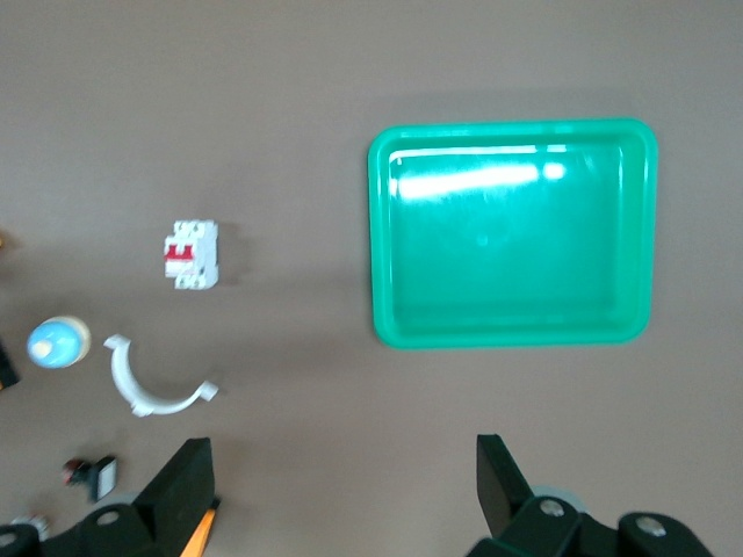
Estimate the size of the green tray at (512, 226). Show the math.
True size: about 33.1 cm
Edges: (370, 238), (652, 229)
Size in the image = sqrt((652 - 370)^2 + (238 - 229)^2) = 282 px
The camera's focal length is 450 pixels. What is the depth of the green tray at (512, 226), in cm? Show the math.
Depth = focal length * true size / size in the image = 450 * 33.1 / 282 = 52.8 cm
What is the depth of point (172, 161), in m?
0.550
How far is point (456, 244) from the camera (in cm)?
55.5
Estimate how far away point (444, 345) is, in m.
0.546
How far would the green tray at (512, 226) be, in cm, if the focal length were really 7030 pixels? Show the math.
Depth = focal length * true size / size in the image = 7030 * 33.1 / 282 = 825.2 cm
